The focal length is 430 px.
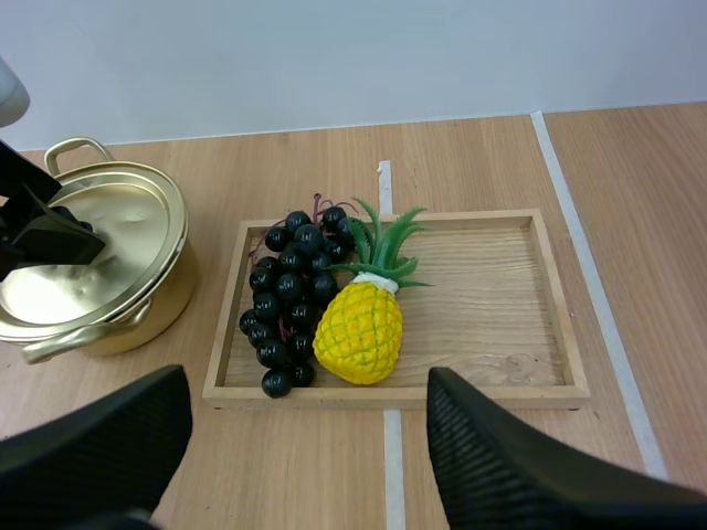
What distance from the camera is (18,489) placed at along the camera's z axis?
6.1 centimetres

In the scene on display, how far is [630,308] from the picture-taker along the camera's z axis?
327 millimetres

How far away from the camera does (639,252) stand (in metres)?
0.35

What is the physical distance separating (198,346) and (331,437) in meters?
0.14

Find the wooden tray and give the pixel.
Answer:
(497, 393)

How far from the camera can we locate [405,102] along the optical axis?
0.45 m

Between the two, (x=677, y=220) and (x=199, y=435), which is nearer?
(x=199, y=435)

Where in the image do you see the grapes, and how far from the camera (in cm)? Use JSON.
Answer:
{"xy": [289, 289], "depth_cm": 30.3}

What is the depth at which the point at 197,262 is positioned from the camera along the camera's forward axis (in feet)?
1.26

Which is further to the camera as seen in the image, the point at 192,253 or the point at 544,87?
the point at 544,87

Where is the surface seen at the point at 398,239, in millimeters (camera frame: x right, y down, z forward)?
(28, -22, 308)

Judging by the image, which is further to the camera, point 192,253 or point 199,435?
point 192,253

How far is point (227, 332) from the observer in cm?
33.0

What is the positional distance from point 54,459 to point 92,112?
514mm

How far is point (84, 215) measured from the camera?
1.119 feet

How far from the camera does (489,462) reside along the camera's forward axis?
7.4 centimetres

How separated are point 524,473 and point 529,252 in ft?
1.04

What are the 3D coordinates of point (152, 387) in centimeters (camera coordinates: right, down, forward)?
(-4.7, 2.7, 9.7)

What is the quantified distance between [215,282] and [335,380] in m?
0.15
